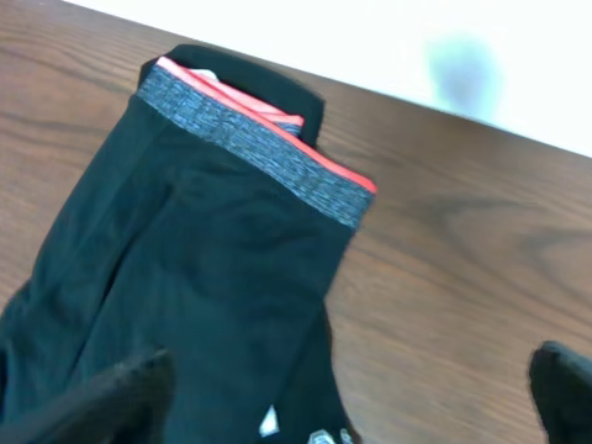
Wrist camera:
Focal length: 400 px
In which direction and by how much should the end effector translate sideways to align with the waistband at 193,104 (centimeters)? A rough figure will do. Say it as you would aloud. Fourteen centimetres left.
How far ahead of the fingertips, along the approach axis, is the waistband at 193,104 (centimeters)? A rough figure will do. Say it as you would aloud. Twenty-eight centimetres.
